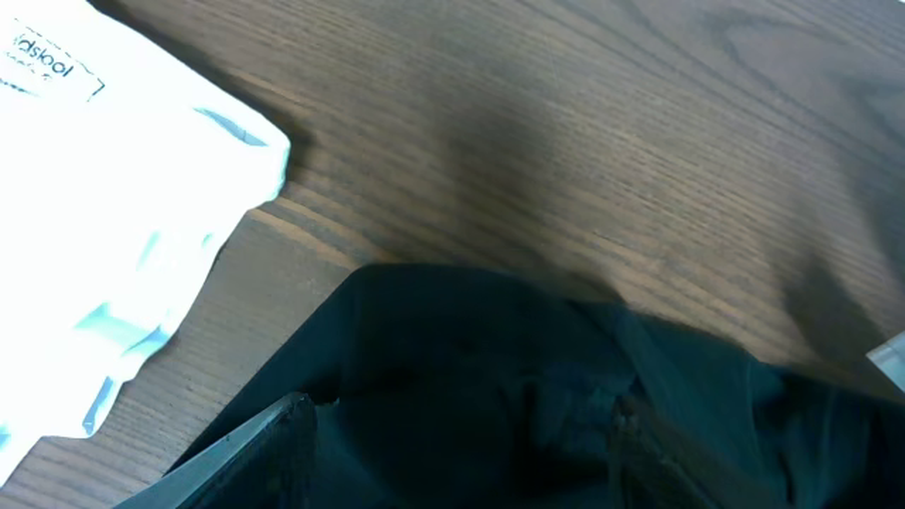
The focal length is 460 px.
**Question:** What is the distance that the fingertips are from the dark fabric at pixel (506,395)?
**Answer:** 13 cm

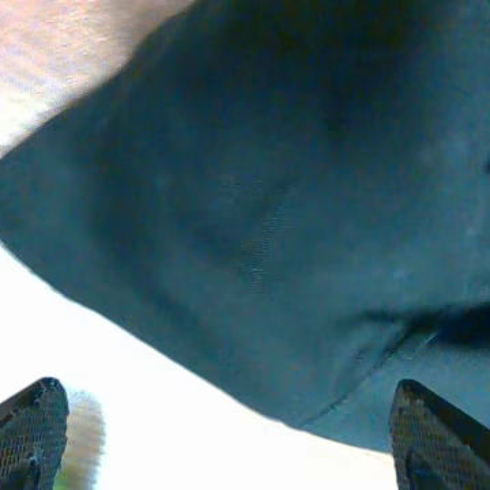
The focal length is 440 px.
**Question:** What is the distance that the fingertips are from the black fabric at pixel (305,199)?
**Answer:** 11 cm

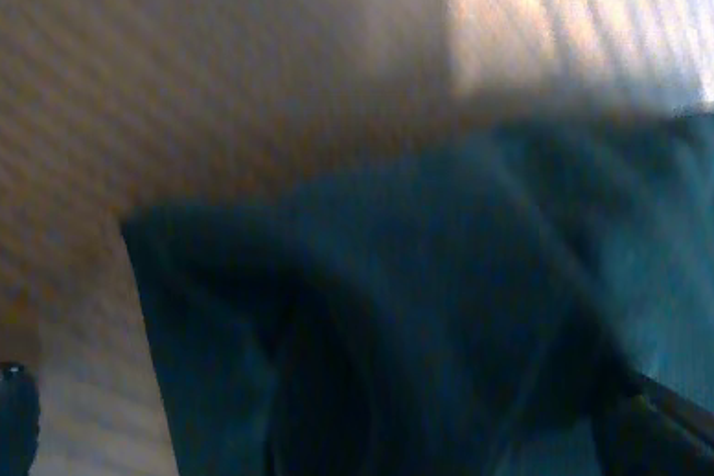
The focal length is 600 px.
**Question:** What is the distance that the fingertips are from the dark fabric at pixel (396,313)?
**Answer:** 3 cm

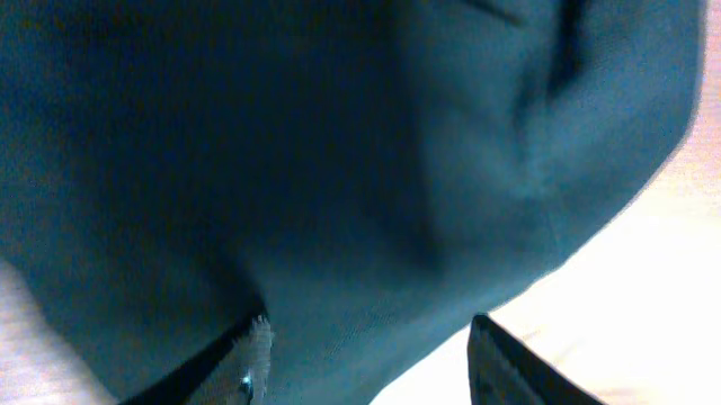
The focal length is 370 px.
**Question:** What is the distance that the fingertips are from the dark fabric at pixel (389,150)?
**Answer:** 8 cm

